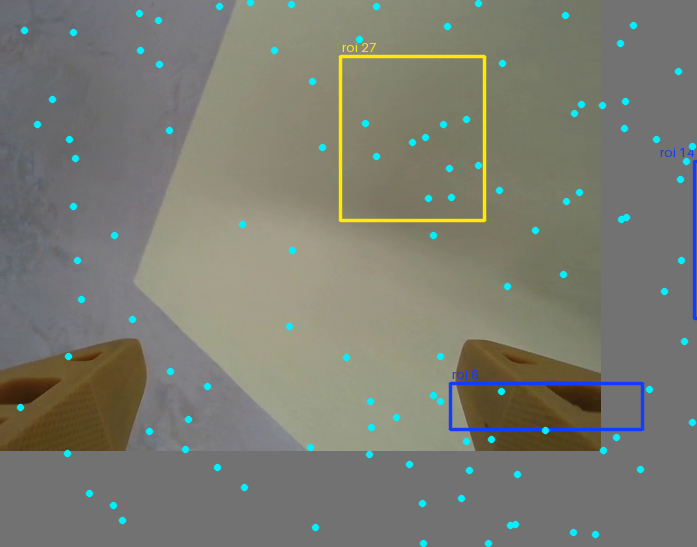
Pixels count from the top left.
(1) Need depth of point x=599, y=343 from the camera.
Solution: Close to 10.7 centimetres.
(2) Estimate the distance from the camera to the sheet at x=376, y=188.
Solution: The sheet at x=376, y=188 sits about 14.0 centimetres away.
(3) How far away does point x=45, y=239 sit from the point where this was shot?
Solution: Estimated at 26.0 centimetres.
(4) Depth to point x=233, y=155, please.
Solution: 17.4 centimetres.
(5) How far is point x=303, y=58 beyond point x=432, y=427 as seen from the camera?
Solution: The gap is 2.6 centimetres.
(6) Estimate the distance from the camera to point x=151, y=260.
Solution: Roughly 20.3 centimetres from the viewpoint.
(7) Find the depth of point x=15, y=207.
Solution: Around 28.2 centimetres.
